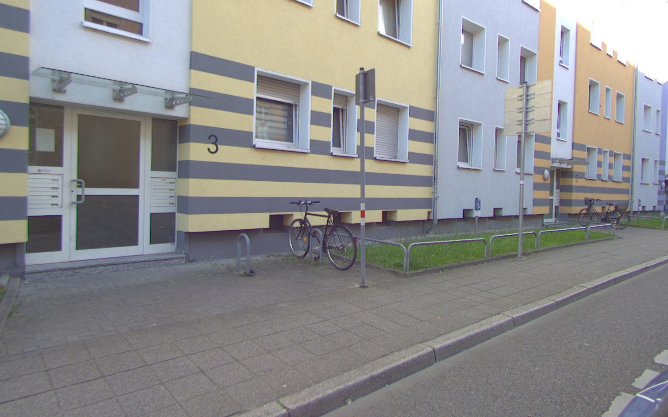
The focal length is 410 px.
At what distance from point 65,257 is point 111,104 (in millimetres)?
2189

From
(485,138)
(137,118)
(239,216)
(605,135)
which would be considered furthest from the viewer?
(605,135)

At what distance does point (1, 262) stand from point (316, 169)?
16.9ft

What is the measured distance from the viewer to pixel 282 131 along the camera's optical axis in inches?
320

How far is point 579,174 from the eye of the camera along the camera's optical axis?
17.1 m

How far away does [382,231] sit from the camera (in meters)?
9.95

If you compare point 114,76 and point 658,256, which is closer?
point 114,76

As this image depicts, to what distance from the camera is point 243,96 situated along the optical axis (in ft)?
22.9

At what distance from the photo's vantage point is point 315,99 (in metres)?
8.08

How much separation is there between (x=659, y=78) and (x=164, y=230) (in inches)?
1073

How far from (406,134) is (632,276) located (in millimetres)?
5293

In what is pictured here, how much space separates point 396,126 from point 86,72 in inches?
274

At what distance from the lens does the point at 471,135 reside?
12.8 m

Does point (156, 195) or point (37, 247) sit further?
point (156, 195)

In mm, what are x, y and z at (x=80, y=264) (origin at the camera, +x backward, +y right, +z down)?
(-5533, -3465, 741)

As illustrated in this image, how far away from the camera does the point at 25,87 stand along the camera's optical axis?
16.1 ft

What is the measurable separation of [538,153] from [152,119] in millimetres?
12972

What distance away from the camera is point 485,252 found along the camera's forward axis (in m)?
8.59

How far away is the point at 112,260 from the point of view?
19.0ft

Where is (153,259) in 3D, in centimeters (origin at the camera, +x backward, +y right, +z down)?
(-620, -274, 75)

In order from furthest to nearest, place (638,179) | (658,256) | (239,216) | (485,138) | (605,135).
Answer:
(638,179) > (605,135) > (485,138) > (658,256) > (239,216)

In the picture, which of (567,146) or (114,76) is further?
(567,146)

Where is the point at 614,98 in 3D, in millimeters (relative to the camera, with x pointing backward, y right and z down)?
(-19257, 12857, -4872)
